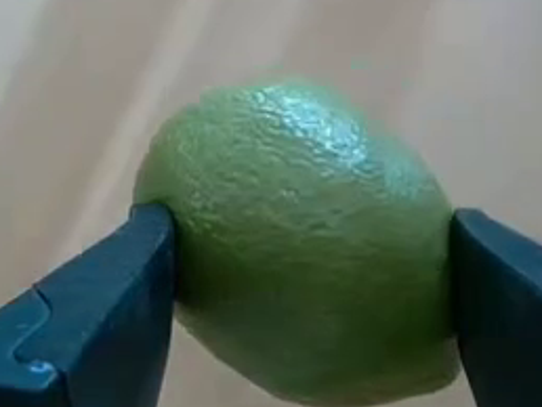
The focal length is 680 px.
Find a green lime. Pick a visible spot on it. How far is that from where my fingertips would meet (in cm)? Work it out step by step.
Where the fingertips would meet: pixel (319, 236), depth ≈ 11.0 cm
Green lime: pixel (303, 198), depth ≈ 9.7 cm
Forward = object depth - fingertip depth = 9.7 - 11.0 = -1.3 cm
Right of the fingertips ≈ -0.3 cm
Down from the fingertips ≈ -0.8 cm
Distance = √(forward² + right² + down²) = √((-1.3)² + (-0.3)² + (-0.8)²) = 1.6 cm
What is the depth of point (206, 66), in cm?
25.9
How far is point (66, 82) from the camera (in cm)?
26.2
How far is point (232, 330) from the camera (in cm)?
10.0
